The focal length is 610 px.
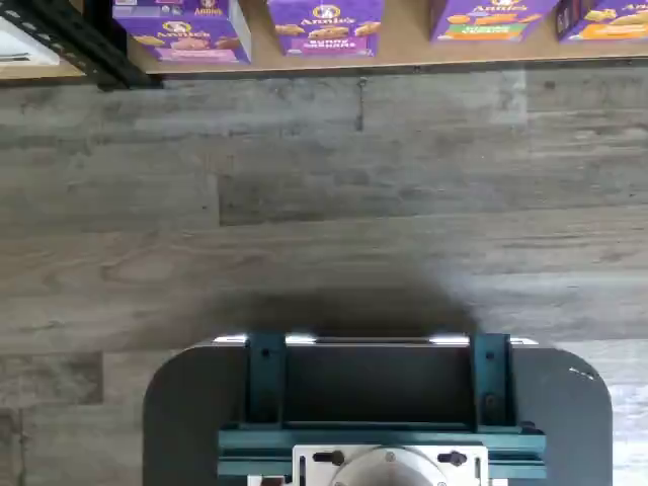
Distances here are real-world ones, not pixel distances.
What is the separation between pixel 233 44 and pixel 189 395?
0.461 m

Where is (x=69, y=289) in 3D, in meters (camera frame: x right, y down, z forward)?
(-0.428, 0.057, 0.998)

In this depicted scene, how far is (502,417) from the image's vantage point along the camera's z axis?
613 millimetres

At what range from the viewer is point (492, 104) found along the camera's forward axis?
98.5 centimetres

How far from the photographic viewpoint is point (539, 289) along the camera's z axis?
976 millimetres

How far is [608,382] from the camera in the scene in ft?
3.179

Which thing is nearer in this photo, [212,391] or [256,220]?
[212,391]

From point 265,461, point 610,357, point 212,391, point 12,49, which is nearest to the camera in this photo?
point 265,461

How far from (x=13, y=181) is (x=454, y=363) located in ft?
2.544

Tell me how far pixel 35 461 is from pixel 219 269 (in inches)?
16.82

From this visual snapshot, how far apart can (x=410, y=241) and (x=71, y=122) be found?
0.585 metres

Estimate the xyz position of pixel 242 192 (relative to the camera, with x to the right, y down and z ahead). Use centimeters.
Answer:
(-14.7, -9.9, 99.2)

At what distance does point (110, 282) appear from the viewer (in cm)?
99.6

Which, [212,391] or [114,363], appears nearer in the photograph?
[212,391]

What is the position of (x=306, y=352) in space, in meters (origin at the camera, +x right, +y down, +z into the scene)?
(-0.028, 0.106, 0.654)

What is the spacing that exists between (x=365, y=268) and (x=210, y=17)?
444 millimetres

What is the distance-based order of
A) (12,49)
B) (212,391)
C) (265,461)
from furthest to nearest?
(12,49)
(212,391)
(265,461)

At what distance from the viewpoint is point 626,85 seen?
3.224 ft

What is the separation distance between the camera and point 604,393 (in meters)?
0.641

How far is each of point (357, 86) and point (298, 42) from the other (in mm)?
167

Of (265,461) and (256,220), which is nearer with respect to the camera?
(265,461)

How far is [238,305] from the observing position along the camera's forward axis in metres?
0.991

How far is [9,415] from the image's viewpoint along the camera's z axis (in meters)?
0.996
